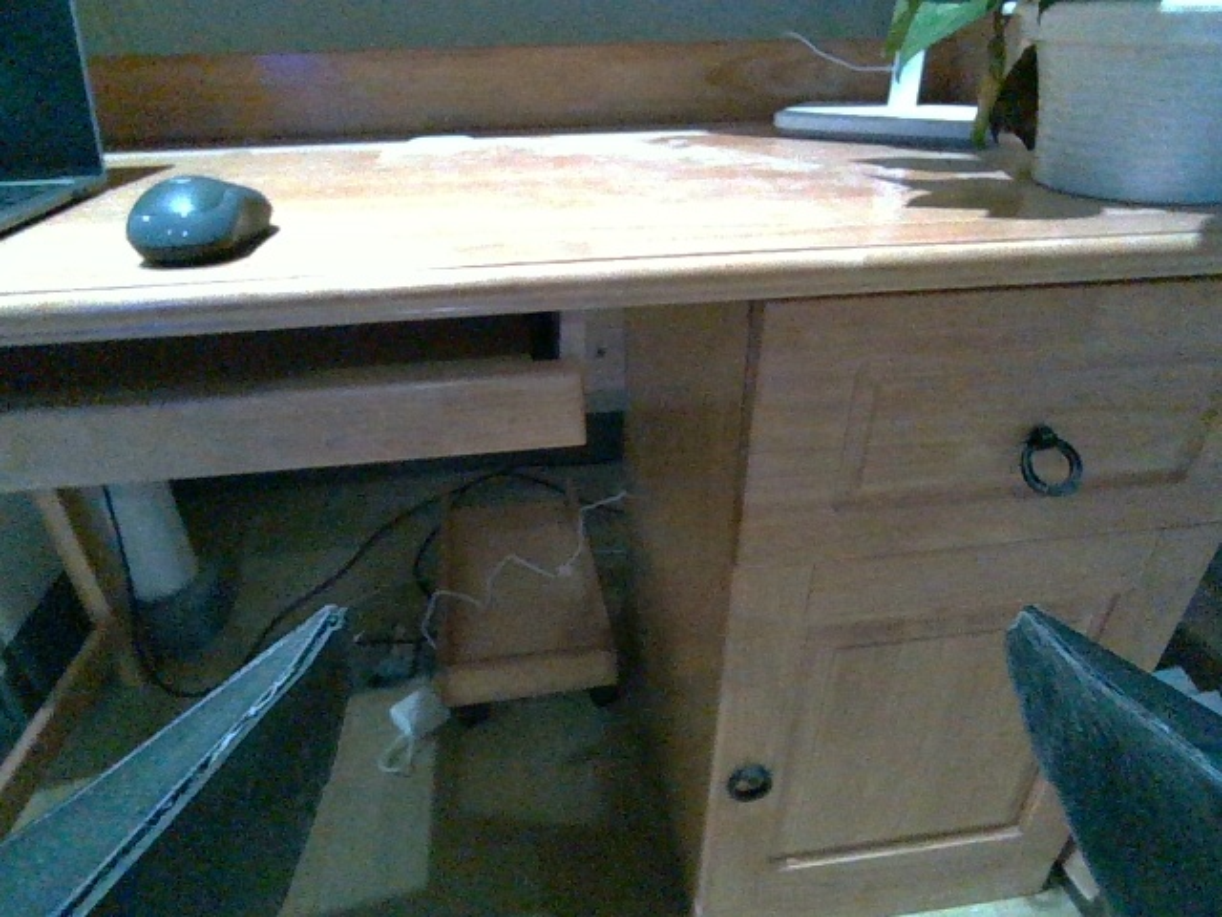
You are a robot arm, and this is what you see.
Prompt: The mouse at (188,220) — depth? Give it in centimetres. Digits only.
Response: 39.0

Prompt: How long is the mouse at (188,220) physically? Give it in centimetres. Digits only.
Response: 7.2

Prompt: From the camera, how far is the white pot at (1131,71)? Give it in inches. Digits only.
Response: 17.8

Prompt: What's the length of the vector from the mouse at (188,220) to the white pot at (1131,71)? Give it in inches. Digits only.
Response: 21.5

